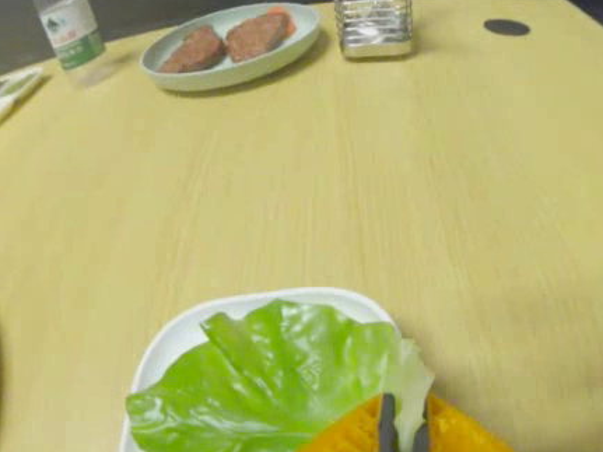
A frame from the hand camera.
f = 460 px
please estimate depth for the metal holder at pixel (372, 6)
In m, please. 0.431
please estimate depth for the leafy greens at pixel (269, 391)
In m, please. 0.176
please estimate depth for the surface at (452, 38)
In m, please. 0.485
